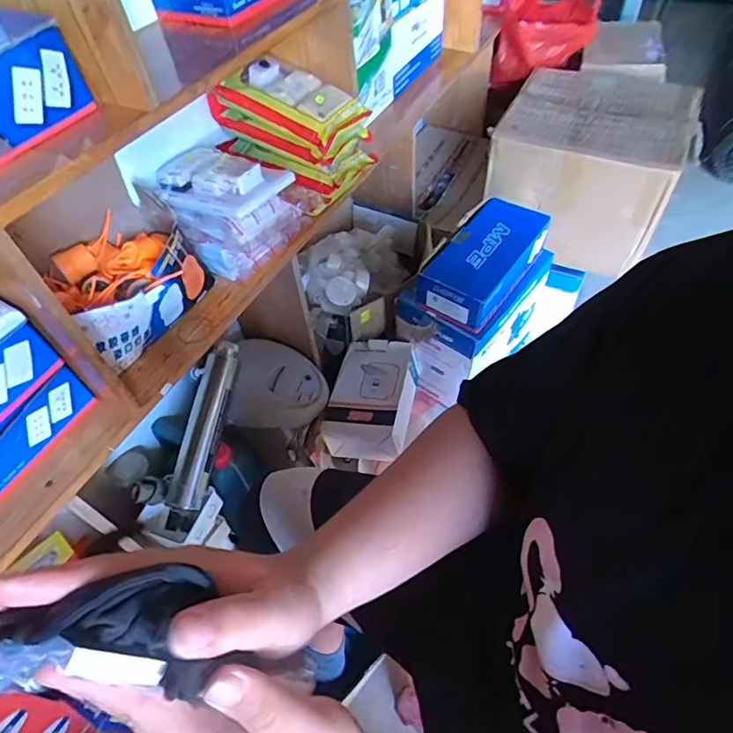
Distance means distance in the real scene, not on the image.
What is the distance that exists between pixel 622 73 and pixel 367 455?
3.969ft

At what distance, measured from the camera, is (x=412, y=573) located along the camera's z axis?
1.261 ft

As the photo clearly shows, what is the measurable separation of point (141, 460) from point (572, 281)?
3.640ft

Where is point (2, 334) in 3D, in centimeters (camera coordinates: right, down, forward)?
(-37.1, -3.3, 51.0)

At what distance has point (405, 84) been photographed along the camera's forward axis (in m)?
1.17

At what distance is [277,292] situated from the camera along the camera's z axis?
94.9 cm

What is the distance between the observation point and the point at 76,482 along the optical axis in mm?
620

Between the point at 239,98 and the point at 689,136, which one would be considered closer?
the point at 239,98

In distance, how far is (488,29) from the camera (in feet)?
4.86

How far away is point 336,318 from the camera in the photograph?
107.1 cm

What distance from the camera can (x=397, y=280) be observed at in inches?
48.42

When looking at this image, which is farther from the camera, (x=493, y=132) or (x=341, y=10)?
(x=493, y=132)

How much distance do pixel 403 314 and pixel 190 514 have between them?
54.9cm

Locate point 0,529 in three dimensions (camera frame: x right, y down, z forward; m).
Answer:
(-0.415, 0.185, 0.568)

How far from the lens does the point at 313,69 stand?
0.88 m

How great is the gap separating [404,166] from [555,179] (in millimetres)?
354

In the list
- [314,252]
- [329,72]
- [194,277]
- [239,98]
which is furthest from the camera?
[314,252]

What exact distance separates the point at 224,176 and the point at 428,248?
2.271 feet

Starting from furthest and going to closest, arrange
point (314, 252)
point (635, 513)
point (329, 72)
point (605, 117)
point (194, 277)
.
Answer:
point (605, 117) > point (314, 252) > point (329, 72) > point (194, 277) > point (635, 513)

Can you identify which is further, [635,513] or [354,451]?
[354,451]

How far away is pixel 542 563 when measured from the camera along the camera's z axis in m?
0.33

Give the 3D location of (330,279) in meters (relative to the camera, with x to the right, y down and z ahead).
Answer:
(-0.075, -0.183, 1.059)

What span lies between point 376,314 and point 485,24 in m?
1.03
